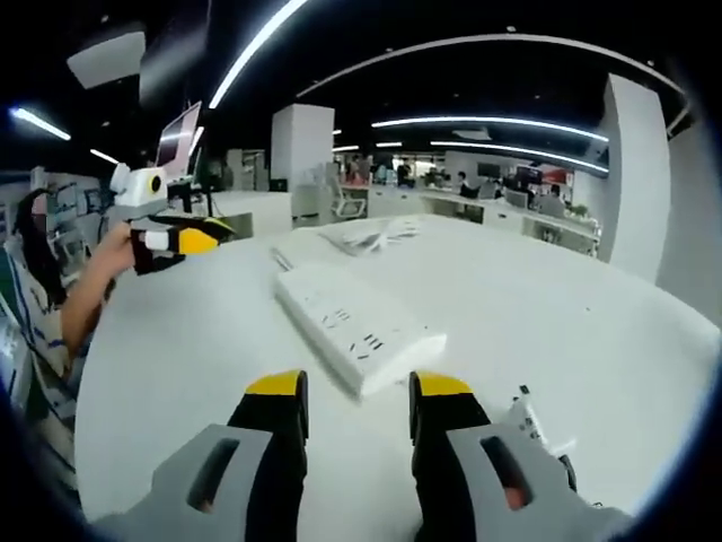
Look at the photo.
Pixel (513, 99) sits 250 cm from the camera.
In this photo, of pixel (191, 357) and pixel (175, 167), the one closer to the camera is pixel (191, 357).
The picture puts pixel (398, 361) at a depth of 17 cm.
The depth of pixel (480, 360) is 19 cm.
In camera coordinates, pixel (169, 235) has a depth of 21 cm.
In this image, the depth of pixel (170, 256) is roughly 41 cm.
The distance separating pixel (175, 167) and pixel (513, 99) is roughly 440 cm.
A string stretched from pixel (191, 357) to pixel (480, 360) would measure 28 cm.
